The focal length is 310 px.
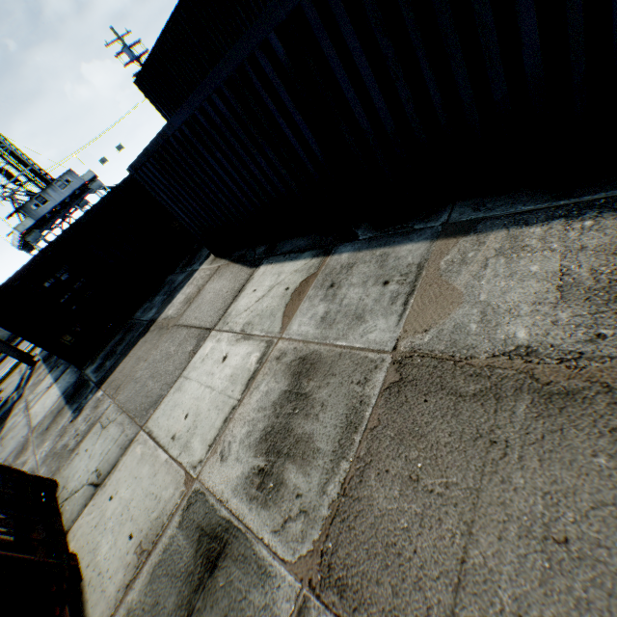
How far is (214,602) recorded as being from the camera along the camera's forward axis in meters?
2.65

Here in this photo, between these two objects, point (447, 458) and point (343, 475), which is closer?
point (447, 458)

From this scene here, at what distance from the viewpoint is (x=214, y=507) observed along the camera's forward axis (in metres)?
3.29

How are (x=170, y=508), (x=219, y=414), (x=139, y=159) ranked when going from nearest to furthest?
(x=170, y=508), (x=219, y=414), (x=139, y=159)

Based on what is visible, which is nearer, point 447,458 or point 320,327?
point 447,458

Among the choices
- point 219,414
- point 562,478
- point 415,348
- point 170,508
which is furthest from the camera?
point 219,414

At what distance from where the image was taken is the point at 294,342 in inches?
170

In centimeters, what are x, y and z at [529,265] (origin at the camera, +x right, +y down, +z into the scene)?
(212, -41, 296)

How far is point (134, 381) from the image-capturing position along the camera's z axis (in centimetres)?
672

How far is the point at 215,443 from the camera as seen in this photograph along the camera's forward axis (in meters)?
3.93

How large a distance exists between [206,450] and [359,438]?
2.17 metres

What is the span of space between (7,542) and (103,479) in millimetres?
1244

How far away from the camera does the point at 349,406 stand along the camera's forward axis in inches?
123

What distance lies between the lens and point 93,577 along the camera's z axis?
12.0 ft

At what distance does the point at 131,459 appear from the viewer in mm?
4816

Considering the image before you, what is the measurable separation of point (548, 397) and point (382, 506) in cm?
146

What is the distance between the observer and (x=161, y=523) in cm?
360

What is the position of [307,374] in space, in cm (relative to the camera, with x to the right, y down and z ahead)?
(-2, 81, 377)

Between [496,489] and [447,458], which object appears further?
[447,458]

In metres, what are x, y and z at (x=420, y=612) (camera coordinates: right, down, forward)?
(0.69, 1.86, 1.88)

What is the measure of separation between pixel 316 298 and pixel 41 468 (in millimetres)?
7119

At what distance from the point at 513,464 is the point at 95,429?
7233 mm

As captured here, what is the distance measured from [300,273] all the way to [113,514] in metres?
4.45
